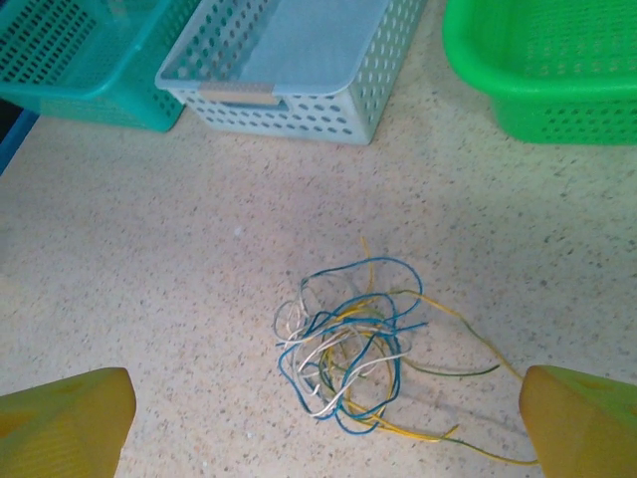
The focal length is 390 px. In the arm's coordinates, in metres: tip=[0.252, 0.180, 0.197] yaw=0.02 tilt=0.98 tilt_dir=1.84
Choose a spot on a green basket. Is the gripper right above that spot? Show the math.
Green basket: pixel (553, 62)
Going straight down, the gripper lands at: (426, 421)
Gap right in the picture ≈ 0.136 m
Gap up in the picture ≈ 0.261 m
Picture right, in the arm's axes = (cos(yaw), sin(yaw)) = (cos(0.02), sin(0.02)) = (1.000, 0.020)
Picture up, in the arm's axes = (-sin(yaw), cos(yaw)) = (-0.020, 1.000)
Move = gap right × picture right + gap up × picture up = 0.136 × (1.000, 0.020) + 0.261 × (-0.020, 1.000) = (0.131, 0.264) m
Goal = tip + move = (0.252, 0.180) + (0.131, 0.264) = (0.383, 0.444) m
Distance to move = √(0.131² + 0.264²) = 0.295 m
Lined up (within 0.02 m)? 0.295 ≥ 0.02, so no
